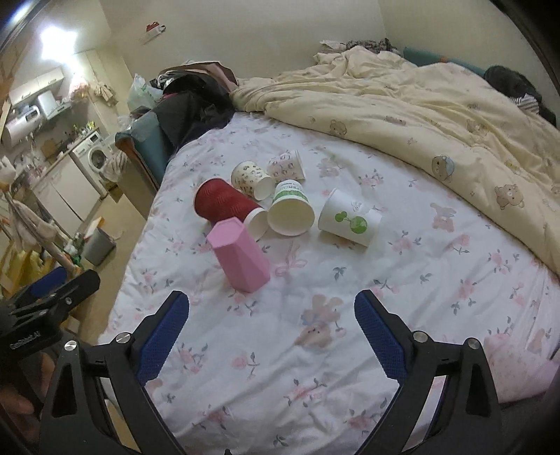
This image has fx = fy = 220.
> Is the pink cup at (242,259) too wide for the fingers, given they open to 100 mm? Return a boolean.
False
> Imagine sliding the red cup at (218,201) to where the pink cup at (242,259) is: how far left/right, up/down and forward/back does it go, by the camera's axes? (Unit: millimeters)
Right 52 mm, down 87 mm and back 89 mm.
